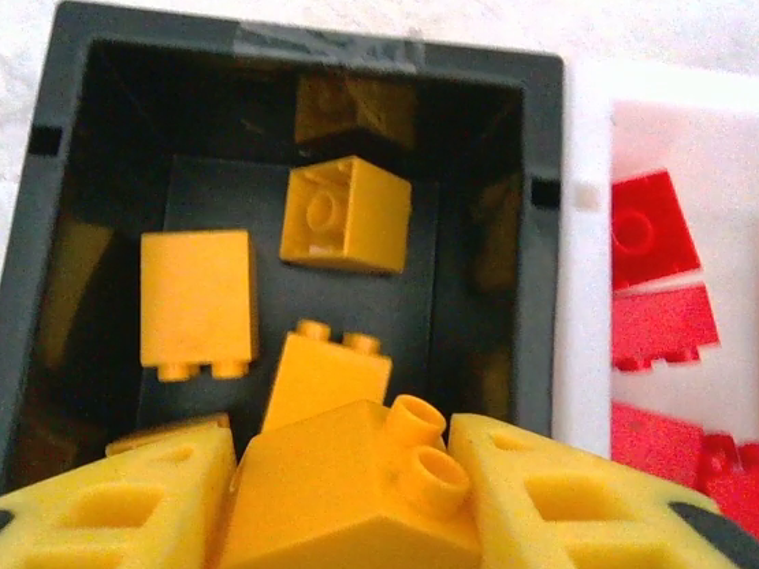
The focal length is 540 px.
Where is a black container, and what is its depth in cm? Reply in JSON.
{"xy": [164, 116], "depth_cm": 16.1}
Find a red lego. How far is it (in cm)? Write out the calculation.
Location: (654, 246)
Endpoints: (631, 180), (657, 278)
Span in the image = sqrt((657 - 631)^2 + (278 - 180)^2) = 101 px
Real span ≈ 2.9 cm
Distance = focal length * real span / span in the image = 540 * 2.9 / 101 = 15.5 cm
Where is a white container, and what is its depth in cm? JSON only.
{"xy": [702, 126], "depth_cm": 13.4}
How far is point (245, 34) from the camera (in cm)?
12.5
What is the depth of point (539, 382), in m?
0.113
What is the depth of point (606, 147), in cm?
12.2
